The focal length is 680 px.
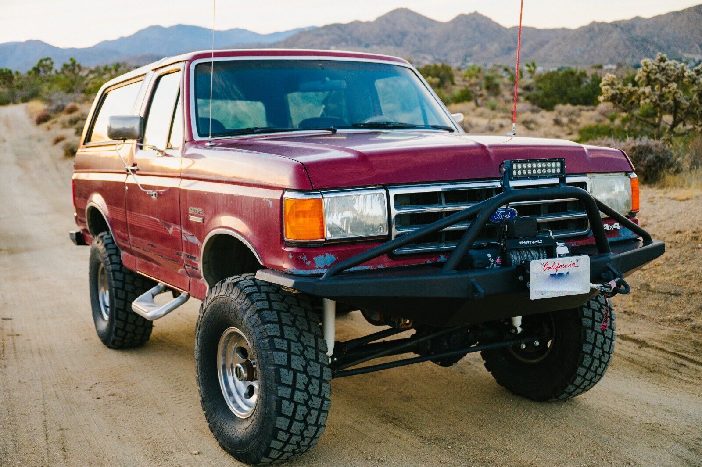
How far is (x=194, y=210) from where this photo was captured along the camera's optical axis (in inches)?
149

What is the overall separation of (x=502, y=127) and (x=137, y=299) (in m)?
18.1

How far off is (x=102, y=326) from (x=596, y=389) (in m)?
3.88

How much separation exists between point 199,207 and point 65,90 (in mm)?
36998

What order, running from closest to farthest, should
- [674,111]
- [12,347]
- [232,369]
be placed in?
[232,369], [12,347], [674,111]

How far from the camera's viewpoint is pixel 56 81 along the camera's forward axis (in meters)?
41.1

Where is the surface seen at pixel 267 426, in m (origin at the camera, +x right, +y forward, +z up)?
(-0.38, 3.11, -0.88)

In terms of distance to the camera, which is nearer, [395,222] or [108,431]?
[395,222]

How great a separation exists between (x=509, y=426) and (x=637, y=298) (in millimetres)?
3289

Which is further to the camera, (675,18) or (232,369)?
(675,18)

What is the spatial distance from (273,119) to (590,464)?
8.60 ft

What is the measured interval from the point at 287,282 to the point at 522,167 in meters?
1.22

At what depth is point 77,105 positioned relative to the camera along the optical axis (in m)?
30.4

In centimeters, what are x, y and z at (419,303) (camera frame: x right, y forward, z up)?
(29, 293, -30)

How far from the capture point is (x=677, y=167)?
10.4m

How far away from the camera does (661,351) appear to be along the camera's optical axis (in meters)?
5.19

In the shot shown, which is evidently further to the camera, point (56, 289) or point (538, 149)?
point (56, 289)

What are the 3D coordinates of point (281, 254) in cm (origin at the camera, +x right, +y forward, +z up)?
(-30, 297, -9)

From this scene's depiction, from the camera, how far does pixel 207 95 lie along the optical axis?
4203 millimetres

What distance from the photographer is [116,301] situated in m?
5.31

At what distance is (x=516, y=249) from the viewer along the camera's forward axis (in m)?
3.03

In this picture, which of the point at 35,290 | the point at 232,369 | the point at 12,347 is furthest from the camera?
the point at 35,290

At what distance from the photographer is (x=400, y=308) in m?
2.95
